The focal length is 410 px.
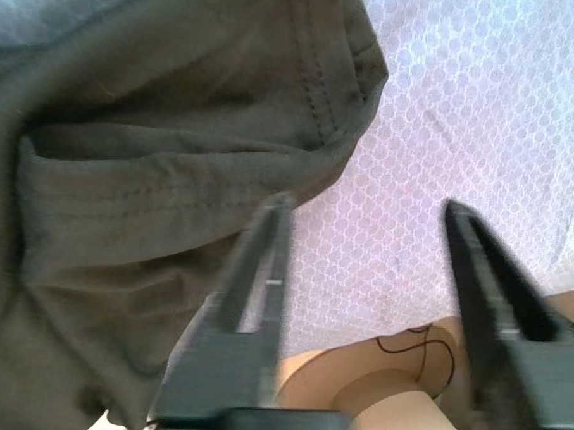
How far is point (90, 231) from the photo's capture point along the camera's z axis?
4.34 inches

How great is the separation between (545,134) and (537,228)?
0.066 m

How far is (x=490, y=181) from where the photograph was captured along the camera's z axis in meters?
0.216

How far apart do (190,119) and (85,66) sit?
0.097ft

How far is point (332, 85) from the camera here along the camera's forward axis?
0.488ft

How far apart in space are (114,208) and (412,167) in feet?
0.443

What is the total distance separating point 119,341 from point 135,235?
0.070 meters

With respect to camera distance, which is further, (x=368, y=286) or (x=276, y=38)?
(x=368, y=286)

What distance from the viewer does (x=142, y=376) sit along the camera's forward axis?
6.93 inches

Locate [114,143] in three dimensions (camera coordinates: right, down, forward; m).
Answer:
(-0.045, -0.019, 0.112)

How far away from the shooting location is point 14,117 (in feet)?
0.365

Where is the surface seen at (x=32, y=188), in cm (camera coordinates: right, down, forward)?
(-5.9, -0.6, 10.2)

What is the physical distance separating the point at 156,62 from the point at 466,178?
6.29 inches

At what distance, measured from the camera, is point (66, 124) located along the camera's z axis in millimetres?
107

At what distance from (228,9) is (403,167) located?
0.106 m

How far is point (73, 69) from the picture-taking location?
115 millimetres

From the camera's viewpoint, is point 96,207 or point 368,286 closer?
point 96,207

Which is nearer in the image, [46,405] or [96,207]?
[96,207]

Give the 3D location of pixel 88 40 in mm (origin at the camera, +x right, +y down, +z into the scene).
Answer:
(-52, -46, 114)

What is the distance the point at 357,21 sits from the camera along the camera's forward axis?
0.470ft

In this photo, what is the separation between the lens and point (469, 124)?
0.636 ft
